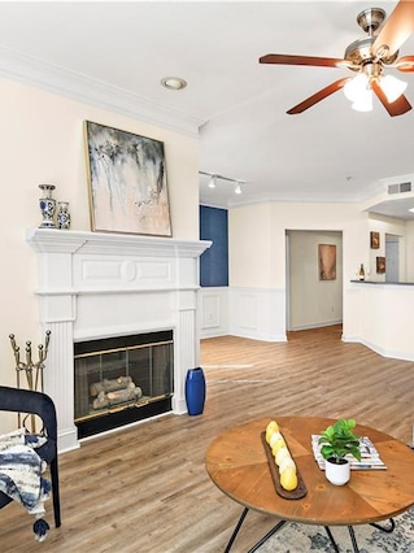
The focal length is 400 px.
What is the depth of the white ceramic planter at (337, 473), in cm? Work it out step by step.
Endpoints: (324, 473), (350, 473)
True span ≈ 10.6 cm
Span in the image = 350 - 324 = 26 px
Distance = focal length * true span / span in the image = 400 * 10.6 / 26 = 163.1 cm
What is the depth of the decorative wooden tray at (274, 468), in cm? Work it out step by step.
Endpoints: (264, 431), (290, 500)
True span ≈ 29.2 cm
Span in the image = sqrt((290 - 264)^2 + (500 - 431)^2) = 74 px
Distance = focal length * true span / span in the image = 400 * 29.2 / 74 = 157.8 cm
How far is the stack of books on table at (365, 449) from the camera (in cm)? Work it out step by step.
Endpoints: (312, 453), (379, 452)
True span ≈ 30.6 cm
Span in the image = sqrt((379 - 312)^2 + (453 - 452)^2) = 67 px
Distance = focal length * true span / span in the image = 400 * 30.6 / 67 = 182.7 cm
